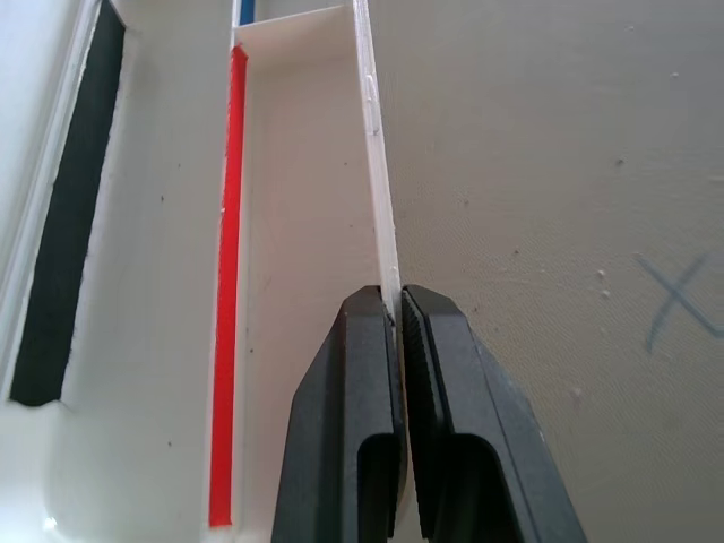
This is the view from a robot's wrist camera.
real distance the spot at (454,131) to the thin red strip at pixel (232,282) (cm):
8.5
distance between the spot at (483,43) and the spot at (382,207) (cm):
9.4
farther from viewpoint the spot at (455,214) vs the spot at (588,66):
spot at (588,66)
direct distance the spot at (721,464)–the spot at (455,214) (cm):
8.5
distance camera to the thin red strip at pixel (232,282) (cm):
12.1
